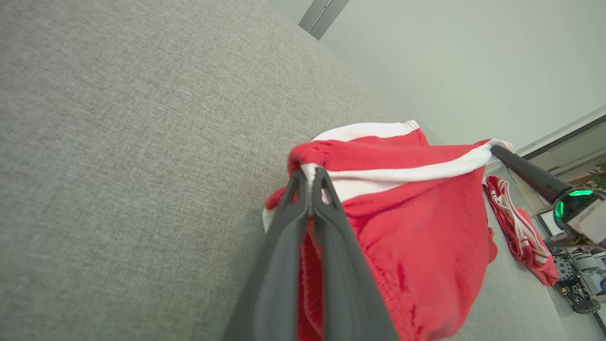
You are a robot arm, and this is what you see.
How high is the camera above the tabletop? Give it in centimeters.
12.7
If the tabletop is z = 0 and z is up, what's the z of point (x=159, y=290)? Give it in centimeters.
0.0
